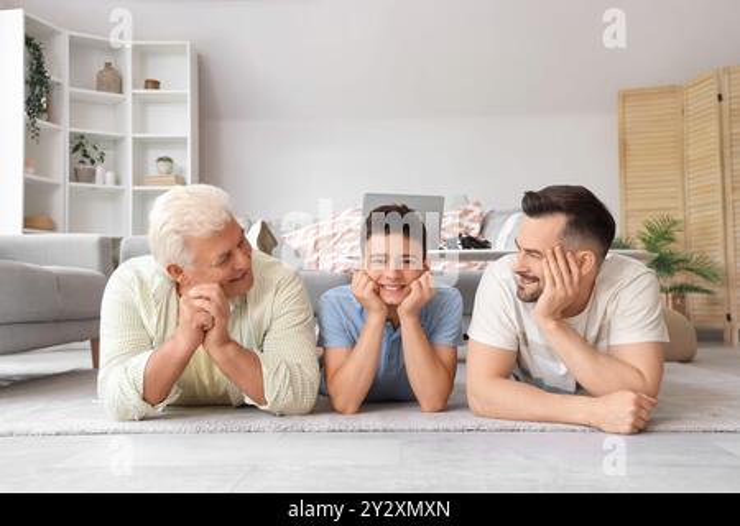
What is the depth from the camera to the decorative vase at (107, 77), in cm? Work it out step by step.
Edges: (109, 61), (109, 92)
Actual size parallel to the image plane: about 22.9 cm
Size in pixels = 92 - 61 = 31 px
Focal length: about 780 px
Distance = focal length * actual size / size in pixels = 780 * 22.9 / 31 = 576.2 cm
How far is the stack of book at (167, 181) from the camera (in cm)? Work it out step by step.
Edges: (144, 180), (185, 180)
Actual size parallel to the image plane: about 30.3 cm
Size in pixels = 185 - 144 = 41 px
Distance = focal length * actual size / size in pixels = 780 * 30.3 / 41 = 576.4 cm
